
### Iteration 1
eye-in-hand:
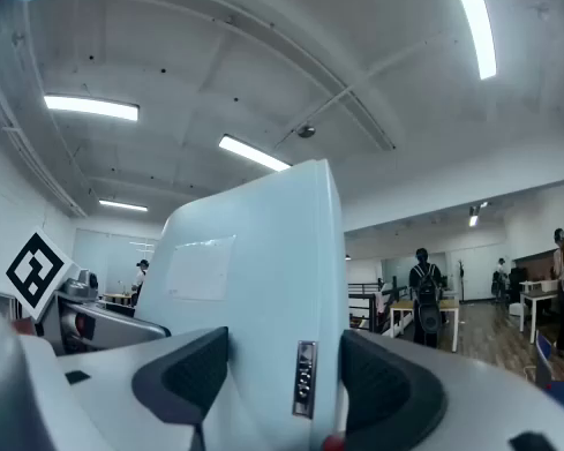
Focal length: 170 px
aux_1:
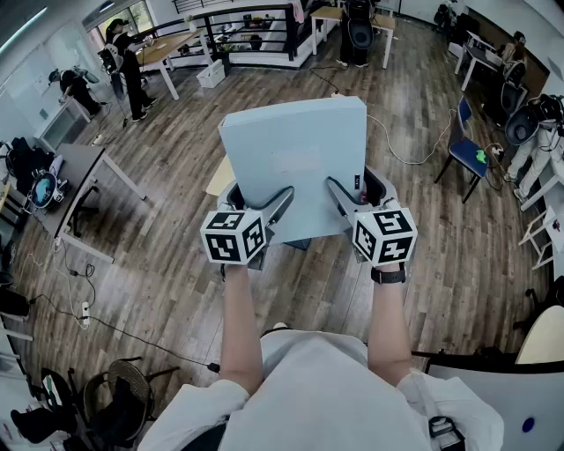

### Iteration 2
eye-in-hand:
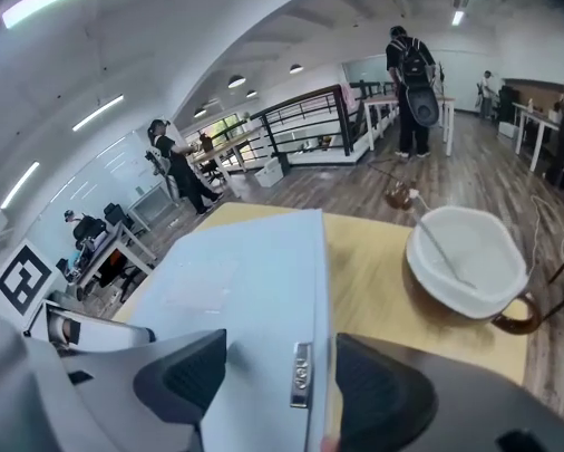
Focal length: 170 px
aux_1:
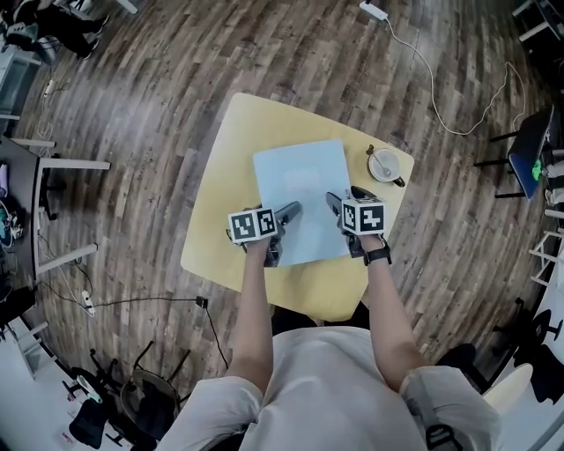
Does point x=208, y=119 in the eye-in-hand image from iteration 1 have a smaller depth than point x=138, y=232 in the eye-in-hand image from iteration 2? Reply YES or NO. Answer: YES
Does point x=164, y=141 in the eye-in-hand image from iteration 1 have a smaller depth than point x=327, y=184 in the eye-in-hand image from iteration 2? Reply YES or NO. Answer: NO
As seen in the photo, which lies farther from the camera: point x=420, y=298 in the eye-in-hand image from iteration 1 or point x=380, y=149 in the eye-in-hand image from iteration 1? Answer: Point x=380, y=149 in the eye-in-hand image from iteration 1
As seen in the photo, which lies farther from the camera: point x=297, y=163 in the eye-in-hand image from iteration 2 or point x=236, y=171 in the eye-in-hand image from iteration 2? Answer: Point x=236, y=171 in the eye-in-hand image from iteration 2
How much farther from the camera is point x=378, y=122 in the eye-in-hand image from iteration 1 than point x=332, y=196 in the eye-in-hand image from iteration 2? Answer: 0.62 m
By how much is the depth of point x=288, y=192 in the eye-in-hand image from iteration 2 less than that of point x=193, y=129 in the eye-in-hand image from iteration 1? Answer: 0.74 m
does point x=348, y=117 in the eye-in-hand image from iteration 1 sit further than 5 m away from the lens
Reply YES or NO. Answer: NO
